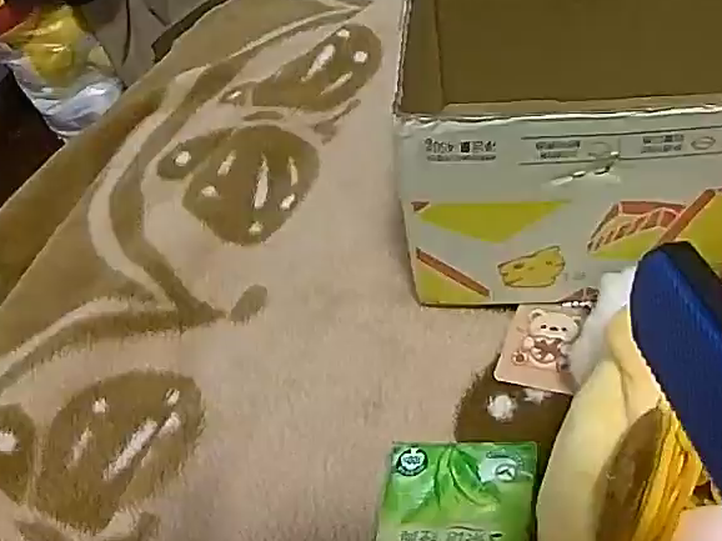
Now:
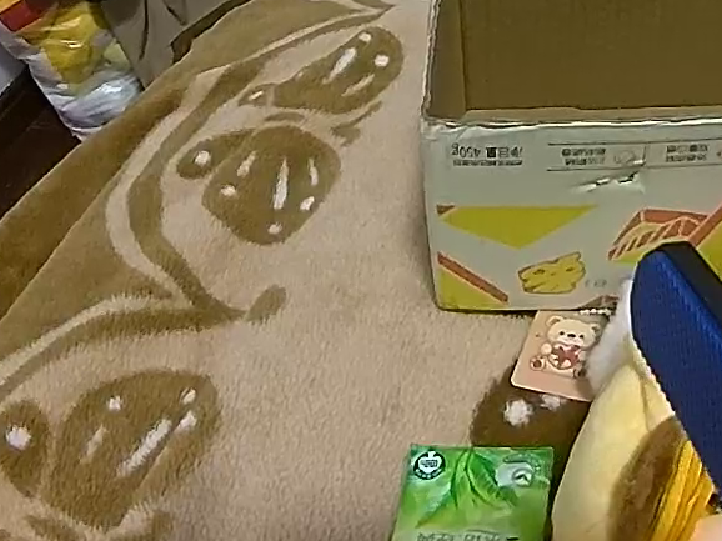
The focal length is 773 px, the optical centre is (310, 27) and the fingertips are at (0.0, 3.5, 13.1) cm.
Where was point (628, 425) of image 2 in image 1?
[609, 419]
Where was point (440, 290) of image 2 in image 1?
[420, 286]
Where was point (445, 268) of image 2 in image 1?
[424, 263]
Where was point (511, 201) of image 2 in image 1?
[487, 196]
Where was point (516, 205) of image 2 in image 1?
[492, 200]
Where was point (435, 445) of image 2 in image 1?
[418, 442]
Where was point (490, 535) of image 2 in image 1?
[473, 532]
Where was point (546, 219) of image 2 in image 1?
[523, 213]
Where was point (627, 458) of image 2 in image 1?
[608, 452]
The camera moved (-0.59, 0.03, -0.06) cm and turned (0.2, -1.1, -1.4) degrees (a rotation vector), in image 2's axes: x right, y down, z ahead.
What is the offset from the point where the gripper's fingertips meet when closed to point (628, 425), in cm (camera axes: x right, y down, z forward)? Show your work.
In image 1: (609, 419)
Lens distortion: too large to triangulate
Depth by eye: about 20.5 cm
Right of the camera: about 10.0 cm
Down from the camera: about 12.5 cm
Offset = (right, down, depth) - fingertips = (10.0, 12.5, 20.5) - (0.0, 3.5, 13.1) = (10.0, 9.0, 7.4) cm
Between the fingers? no
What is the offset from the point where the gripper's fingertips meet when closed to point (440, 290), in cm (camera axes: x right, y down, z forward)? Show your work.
In image 1: (420, 286)
Lens distortion: too large to triangulate
Depth by eye: about 31.8 cm
Right of the camera: about 5.6 cm
Down from the camera: about 11.4 cm
Offset = (right, down, depth) - fingertips = (5.6, 11.4, 31.8) - (0.0, 3.5, 13.1) = (5.6, 7.9, 18.7) cm
Between the fingers? no
